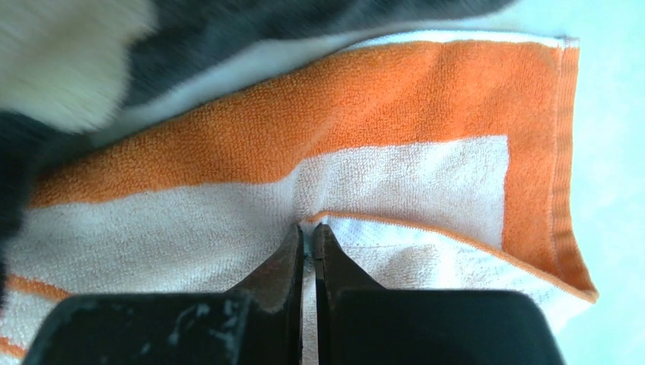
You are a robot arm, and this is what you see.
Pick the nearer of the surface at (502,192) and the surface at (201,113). the surface at (201,113)
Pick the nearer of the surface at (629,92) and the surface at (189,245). the surface at (189,245)
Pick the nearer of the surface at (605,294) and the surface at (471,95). the surface at (471,95)
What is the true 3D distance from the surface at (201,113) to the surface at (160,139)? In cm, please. around 2 centimeters
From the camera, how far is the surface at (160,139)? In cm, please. around 12 centimeters
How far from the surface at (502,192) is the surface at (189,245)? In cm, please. around 16 centimeters
